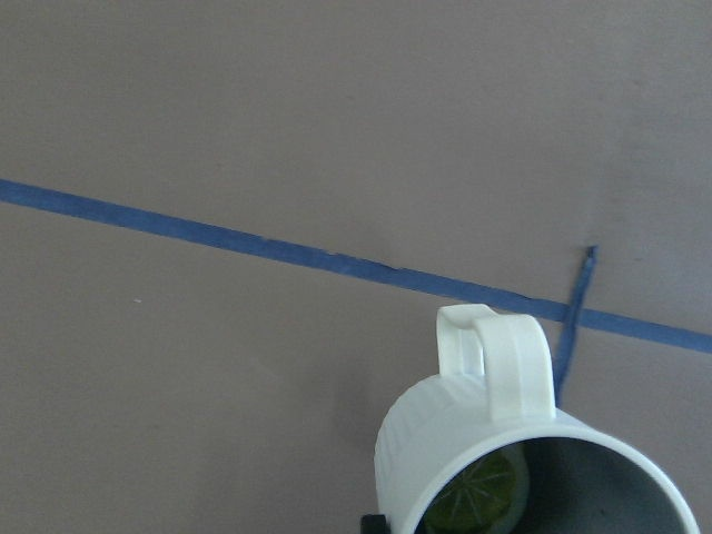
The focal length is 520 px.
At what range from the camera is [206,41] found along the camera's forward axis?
245mm

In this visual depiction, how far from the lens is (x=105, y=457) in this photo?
23.9 centimetres

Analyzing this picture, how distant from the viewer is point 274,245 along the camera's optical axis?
0.820 ft

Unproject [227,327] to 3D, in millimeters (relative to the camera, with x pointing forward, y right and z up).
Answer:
(247, -61, -28)

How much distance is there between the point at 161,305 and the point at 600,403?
22.8cm

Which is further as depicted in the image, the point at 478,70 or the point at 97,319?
the point at 478,70

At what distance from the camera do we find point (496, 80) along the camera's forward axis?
264mm

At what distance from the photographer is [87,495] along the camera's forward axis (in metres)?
0.238

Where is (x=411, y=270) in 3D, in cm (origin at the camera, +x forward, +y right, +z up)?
(25.9, 2.7, 0.0)

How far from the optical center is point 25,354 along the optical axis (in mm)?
235

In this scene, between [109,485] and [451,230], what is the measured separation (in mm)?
203

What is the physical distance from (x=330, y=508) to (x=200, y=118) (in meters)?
0.199

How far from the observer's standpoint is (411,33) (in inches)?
10.15

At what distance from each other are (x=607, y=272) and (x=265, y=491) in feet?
0.680

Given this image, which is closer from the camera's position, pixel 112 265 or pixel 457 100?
pixel 112 265

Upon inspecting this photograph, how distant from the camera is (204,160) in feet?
0.805

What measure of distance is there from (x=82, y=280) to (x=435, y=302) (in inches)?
6.60

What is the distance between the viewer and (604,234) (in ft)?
0.895

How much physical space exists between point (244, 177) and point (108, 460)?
5.75 inches

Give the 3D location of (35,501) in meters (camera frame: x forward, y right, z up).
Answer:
(0.235, -0.147, -0.106)
